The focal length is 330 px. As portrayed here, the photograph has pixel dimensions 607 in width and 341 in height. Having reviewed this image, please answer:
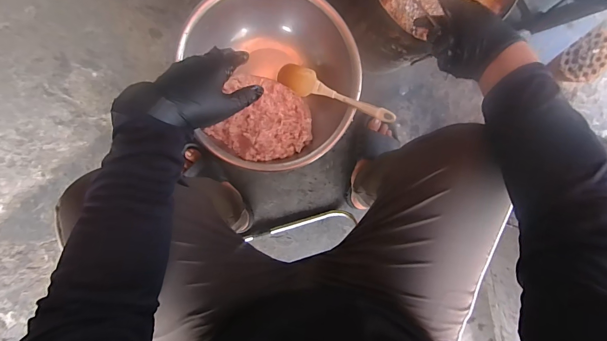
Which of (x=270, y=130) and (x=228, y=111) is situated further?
(x=270, y=130)

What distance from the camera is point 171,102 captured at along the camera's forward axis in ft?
1.139

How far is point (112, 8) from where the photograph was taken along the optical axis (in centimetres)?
76.6

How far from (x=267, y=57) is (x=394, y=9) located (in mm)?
239

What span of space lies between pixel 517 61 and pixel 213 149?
461 mm

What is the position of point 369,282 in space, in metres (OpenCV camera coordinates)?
(0.099, 0.170, 0.505)

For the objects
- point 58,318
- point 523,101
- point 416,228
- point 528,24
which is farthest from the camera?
point 528,24

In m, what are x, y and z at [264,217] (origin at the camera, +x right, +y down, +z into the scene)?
(-0.111, 0.133, 0.946)

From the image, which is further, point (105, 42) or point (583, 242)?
point (105, 42)

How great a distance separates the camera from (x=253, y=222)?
0.938 meters

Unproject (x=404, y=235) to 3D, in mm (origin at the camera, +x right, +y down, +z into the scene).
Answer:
(146, 94, 486)

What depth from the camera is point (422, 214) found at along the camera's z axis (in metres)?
0.474

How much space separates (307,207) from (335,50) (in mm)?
499

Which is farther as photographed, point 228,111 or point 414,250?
point 414,250

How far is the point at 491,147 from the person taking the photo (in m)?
0.427

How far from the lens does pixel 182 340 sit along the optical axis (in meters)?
0.442

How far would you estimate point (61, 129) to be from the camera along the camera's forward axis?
845 mm

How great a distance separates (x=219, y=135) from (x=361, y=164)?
1.414 feet

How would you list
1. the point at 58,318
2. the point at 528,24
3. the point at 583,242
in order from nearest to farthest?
the point at 583,242 → the point at 58,318 → the point at 528,24

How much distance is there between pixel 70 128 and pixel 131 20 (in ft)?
1.042

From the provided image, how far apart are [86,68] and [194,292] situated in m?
0.673

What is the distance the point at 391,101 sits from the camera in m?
0.963

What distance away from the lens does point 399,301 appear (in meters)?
0.487
